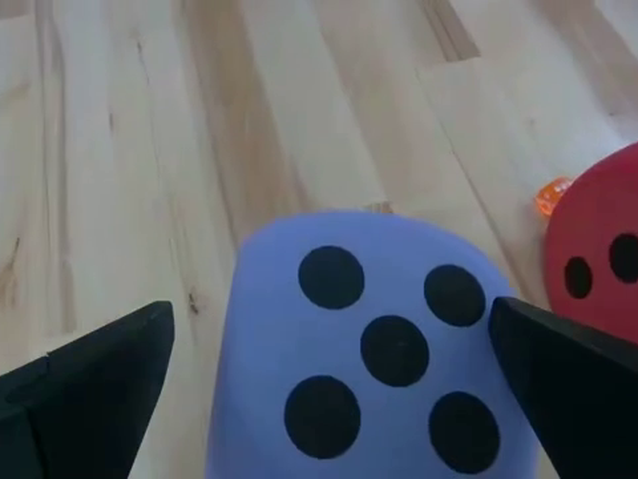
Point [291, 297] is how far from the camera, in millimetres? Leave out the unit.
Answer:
113
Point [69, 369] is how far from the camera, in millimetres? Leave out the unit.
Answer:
67
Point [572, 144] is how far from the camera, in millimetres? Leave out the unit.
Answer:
224
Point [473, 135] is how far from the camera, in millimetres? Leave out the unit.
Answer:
225
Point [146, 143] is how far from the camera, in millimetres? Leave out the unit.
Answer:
217
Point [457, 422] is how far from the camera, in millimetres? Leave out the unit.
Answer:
104
